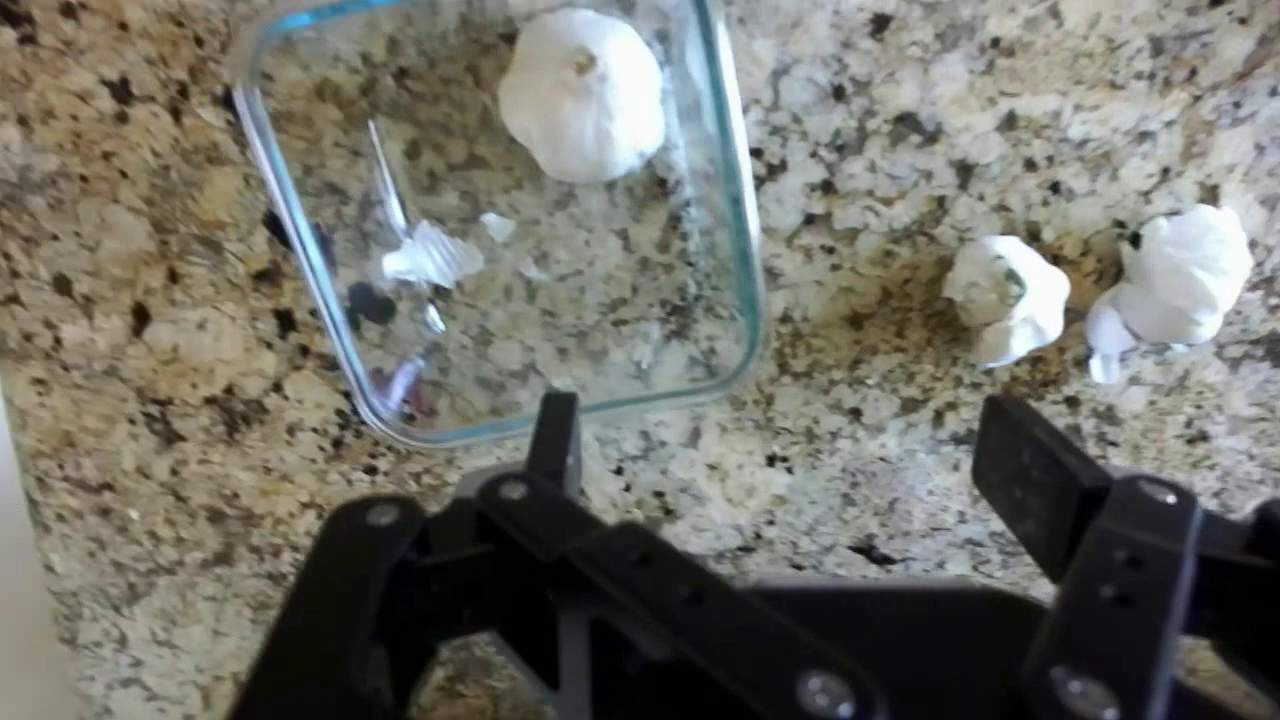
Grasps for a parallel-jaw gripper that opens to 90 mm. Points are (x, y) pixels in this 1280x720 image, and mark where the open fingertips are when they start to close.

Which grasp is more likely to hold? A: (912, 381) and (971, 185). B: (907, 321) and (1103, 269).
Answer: B

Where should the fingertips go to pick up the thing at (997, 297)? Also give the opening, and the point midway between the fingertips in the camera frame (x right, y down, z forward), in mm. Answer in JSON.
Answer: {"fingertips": [[907, 283], [1090, 287]], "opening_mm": 77, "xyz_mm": [150, -33, 311]}

